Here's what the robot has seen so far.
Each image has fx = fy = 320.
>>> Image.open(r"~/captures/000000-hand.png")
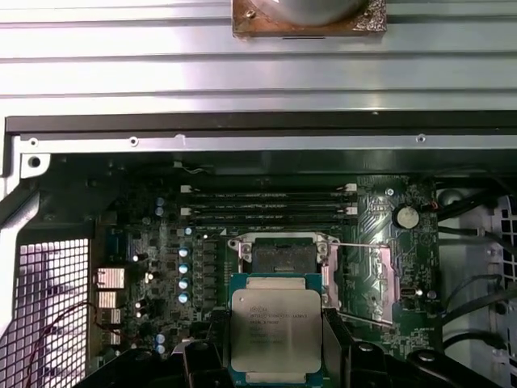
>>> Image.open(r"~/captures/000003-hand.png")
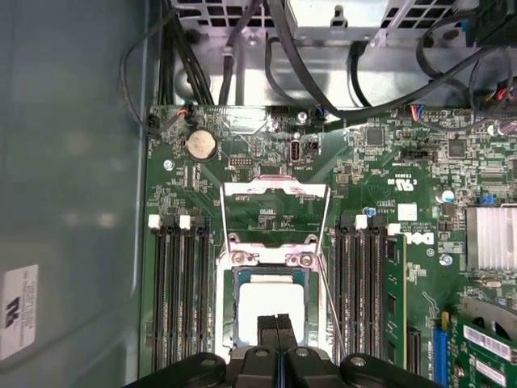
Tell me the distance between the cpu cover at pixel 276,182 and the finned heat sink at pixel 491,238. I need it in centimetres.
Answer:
14.8 cm
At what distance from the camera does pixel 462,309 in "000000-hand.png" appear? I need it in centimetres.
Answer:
24.7 cm
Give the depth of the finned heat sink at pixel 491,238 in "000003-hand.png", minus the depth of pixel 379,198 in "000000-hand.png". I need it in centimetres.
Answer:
-8.6 cm
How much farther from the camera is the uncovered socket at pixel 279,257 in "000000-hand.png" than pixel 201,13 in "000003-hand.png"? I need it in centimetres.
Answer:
6.8 cm
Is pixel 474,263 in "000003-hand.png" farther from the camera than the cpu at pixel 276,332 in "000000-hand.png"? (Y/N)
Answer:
Y
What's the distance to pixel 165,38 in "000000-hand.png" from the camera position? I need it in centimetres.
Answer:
33.1 cm
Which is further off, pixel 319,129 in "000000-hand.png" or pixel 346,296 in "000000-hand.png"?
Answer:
pixel 346,296 in "000000-hand.png"
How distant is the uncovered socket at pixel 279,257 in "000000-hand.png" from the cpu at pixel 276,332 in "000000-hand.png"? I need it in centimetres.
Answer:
14.3 cm
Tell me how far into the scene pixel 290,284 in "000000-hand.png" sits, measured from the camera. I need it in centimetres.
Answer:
15.6 cm
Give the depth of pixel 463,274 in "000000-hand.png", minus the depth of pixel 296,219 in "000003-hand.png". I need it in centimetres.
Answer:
8.0 cm
